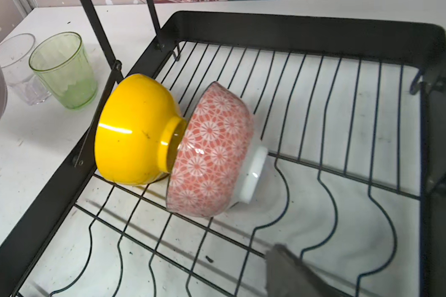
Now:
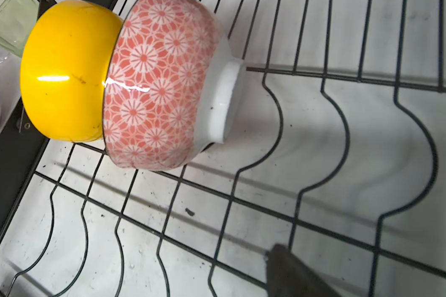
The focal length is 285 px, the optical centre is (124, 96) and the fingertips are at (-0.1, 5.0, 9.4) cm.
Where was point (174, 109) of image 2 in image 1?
[226, 169]
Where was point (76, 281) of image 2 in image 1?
out of view
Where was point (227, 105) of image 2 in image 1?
[258, 175]
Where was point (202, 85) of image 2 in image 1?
[244, 157]
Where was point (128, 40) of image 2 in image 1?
[200, 116]
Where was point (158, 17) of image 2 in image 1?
[220, 105]
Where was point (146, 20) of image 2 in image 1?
[211, 105]
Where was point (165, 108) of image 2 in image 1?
[219, 167]
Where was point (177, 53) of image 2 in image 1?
[232, 132]
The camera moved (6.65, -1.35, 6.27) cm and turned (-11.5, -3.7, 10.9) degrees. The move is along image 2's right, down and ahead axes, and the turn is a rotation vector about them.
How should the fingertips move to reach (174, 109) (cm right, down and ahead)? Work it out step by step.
Same point in image 1: (226, 169)
Lens distortion: small
Without the rotation = (226, 169) rotated by (11.5, 3.7, -10.9) degrees = (251, 90)
Shift in x = 251 - 174 = 77 px
Pixels from centre = 251 - 124 = 127 px
Depth = (focal length · move right - pixels from centre · move ahead) / shift = (285 · 6.65 - 127 · 6.27) / 77 = (1895.25 - 796.29) / 77 = 1098.96 / 77 = 14.3 cm
Right of the camera = (x - centre x) · depth / focal length = (174 - 124) · 14.3 / 285 = 2.5 cm
Down from the camera = (y - centre y) · depth / focal length = (109 - 96) · 14.3 / 285 = 0.7 cm
From the fingertips = (right, down, depth) - fingertips = (2.5, 0.7, 14.3) - (-0.1, 5.0, 9.4) = (2.6, -4.3, 4.9) cm
Between the fingers? no
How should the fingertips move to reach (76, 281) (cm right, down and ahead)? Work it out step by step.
Same point in image 1: out of view, so can't triangulate
Estimated depth ≈ 22.2 cm
Right of the camera ≈ -3.8 cm
Down from the camera ≈ 13.6 cm
From the fingertips = (right, down, depth) - fingertips = (-3.8, 13.6, 22.2) - (-0.1, 5.0, 9.4) = (-3.7, 8.6, 12.8) cm
Between the fingers? no
